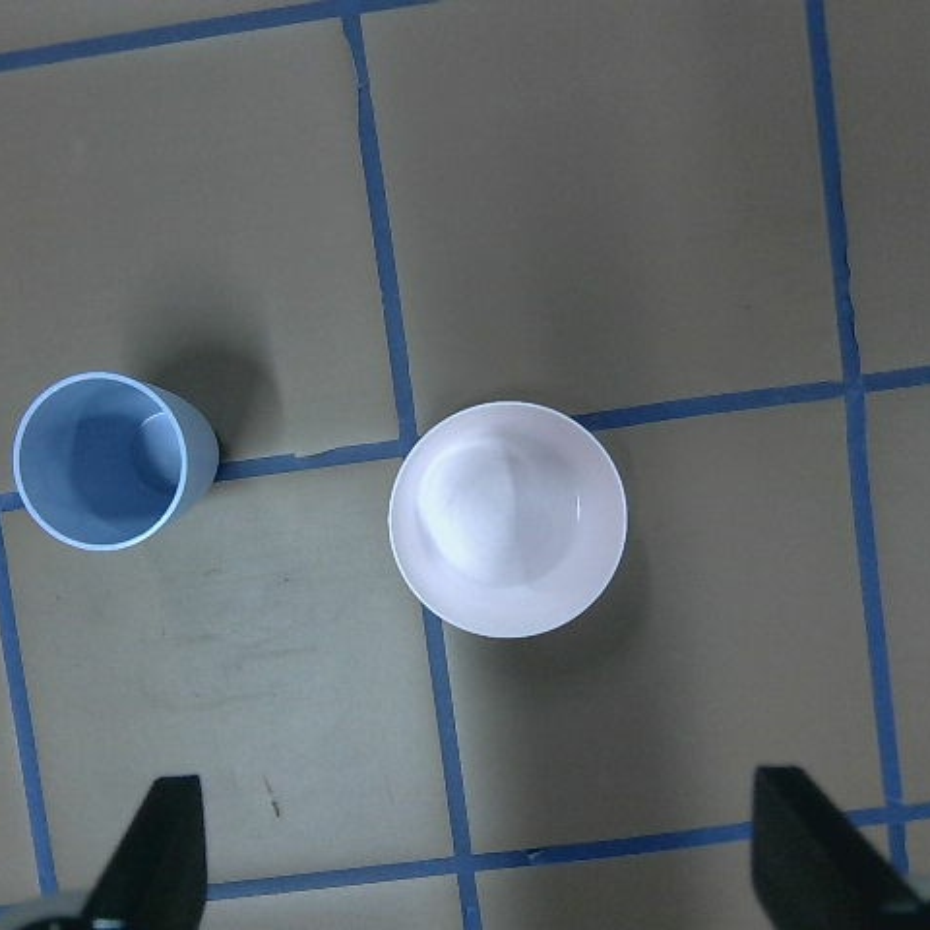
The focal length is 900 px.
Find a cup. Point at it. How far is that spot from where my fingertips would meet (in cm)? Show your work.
Where the fingertips would meet: pixel (472, 790), depth ≈ 16.0 cm
Cup: pixel (115, 454), depth ≈ 48.9 cm
Ahead = object depth - fingertip depth = 48.9 - 16.0 = 32.9 cm
Right of the fingertips ≈ -16.8 cm
Down from the fingertips ≈ -6.5 cm
Straight-line distance = √(ahead² + right² + down²) = √(32.9² + (-16.8)² + (-6.5)²) = 37.5 cm
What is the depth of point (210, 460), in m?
0.468
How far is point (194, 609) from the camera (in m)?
0.507
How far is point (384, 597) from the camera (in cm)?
50.2
